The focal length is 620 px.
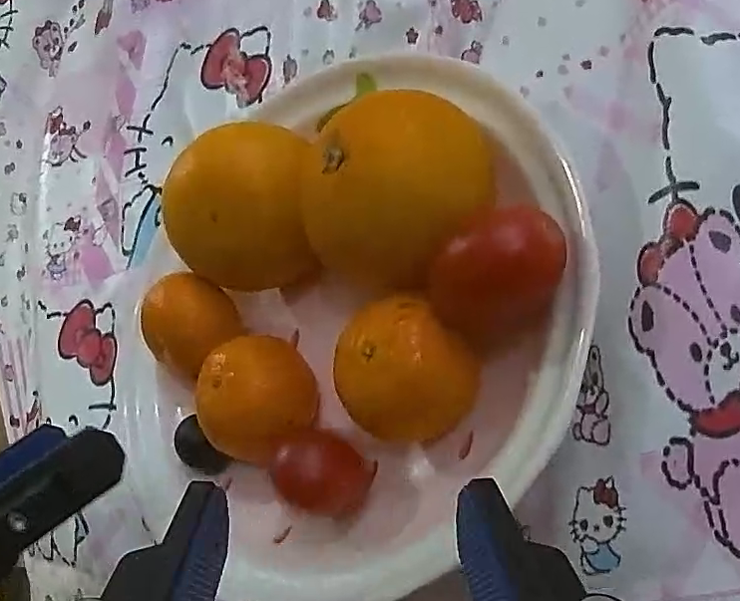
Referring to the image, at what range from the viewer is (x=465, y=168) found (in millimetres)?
167

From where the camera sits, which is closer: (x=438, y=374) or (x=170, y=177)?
(x=438, y=374)

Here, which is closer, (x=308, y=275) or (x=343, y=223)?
(x=343, y=223)

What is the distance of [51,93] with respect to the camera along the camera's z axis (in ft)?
1.249

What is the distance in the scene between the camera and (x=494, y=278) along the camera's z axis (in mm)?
149

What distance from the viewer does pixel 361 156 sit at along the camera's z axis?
0.537ft

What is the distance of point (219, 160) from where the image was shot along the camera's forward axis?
0.201m

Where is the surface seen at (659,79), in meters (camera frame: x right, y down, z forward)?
(0.080, -0.062, 0.150)

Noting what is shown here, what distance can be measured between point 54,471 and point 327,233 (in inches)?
4.04

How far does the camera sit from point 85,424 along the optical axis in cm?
26.6

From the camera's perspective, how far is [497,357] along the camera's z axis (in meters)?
0.167

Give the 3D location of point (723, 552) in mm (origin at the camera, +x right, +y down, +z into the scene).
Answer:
(85, 58, 120)

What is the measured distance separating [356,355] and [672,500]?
0.092 m

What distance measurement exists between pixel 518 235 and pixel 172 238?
130 millimetres

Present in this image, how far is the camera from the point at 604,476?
0.141 metres

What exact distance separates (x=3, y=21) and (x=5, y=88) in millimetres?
58

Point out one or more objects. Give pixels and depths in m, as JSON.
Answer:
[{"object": "larger red tomato", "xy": [497, 275], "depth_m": 0.148}, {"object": "small red tomato", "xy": [320, 471], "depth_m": 0.175}, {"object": "dark grape", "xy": [197, 444], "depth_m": 0.217}, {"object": "white plate", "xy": [365, 576], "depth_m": 0.157}]

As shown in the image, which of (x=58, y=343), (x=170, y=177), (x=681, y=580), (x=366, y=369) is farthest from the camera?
(x=58, y=343)
